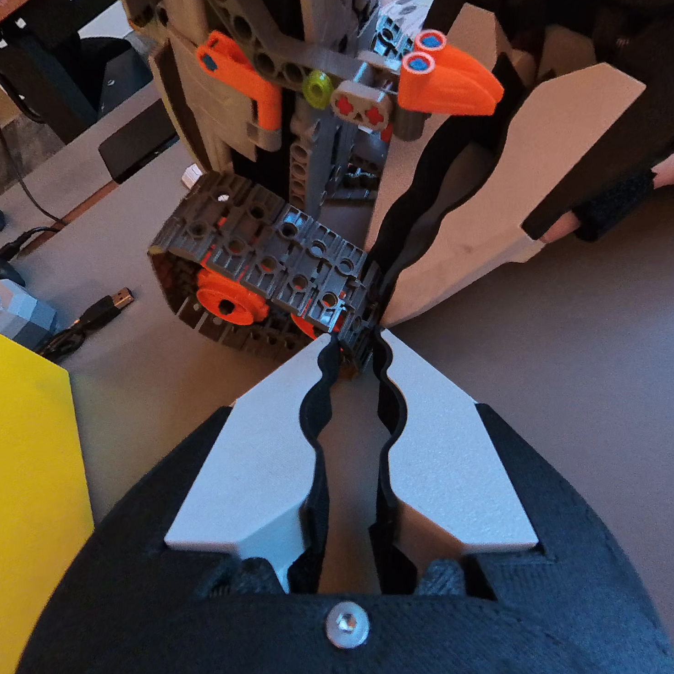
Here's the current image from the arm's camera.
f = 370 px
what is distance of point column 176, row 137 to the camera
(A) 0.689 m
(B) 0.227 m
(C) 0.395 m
C
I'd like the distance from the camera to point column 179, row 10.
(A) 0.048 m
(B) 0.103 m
B
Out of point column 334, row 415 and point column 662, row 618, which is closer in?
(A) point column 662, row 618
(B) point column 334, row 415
A
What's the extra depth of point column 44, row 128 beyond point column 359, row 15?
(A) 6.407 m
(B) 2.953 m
B
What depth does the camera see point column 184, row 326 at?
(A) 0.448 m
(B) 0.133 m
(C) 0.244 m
C
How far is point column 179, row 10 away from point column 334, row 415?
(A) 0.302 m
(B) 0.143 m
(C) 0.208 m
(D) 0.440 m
B
